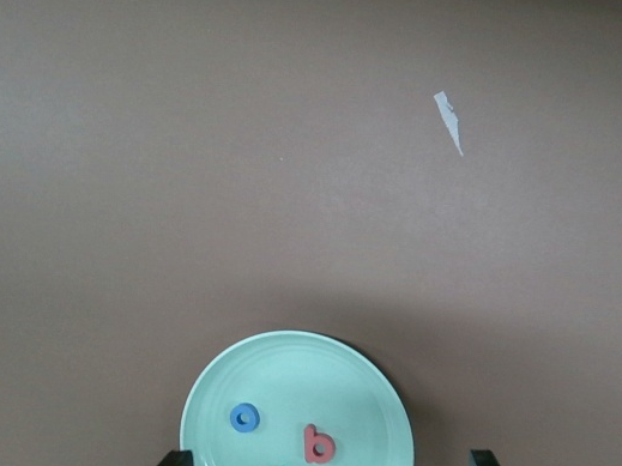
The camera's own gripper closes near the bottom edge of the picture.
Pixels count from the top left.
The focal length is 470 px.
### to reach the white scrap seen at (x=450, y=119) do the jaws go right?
yes

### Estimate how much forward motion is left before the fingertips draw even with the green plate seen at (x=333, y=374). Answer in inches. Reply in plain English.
Looking down the gripper's axis, the fingertips are behind the green plate seen at (x=333, y=374) by 9 inches.

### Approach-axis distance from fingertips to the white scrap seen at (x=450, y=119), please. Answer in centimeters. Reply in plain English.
In the pointing direction, the distance still to close between the jaws and the white scrap seen at (x=450, y=119) is 22 centimeters.

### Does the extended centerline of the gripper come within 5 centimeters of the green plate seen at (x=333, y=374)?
yes

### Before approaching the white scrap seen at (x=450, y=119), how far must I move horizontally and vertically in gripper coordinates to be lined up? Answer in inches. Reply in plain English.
In the tool frame, pointing the fingers straight at the white scrap seen at (x=450, y=119) calls for a shift of 3 inches right and 7 inches up.

